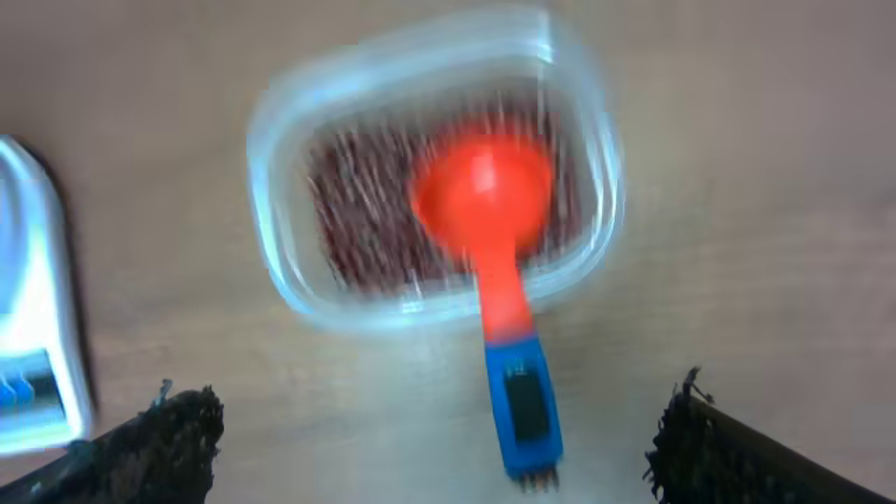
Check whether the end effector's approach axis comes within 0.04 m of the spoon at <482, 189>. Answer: yes
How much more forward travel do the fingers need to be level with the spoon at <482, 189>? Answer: It's 0.139 m.
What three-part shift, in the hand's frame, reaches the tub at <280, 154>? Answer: 0.079 m to the left, 0.023 m up and 0.143 m forward, gripper frame.
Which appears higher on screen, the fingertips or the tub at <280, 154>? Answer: In the image, the tub at <280, 154> appears higher than the fingertips.
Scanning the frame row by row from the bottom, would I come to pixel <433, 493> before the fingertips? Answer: Yes.
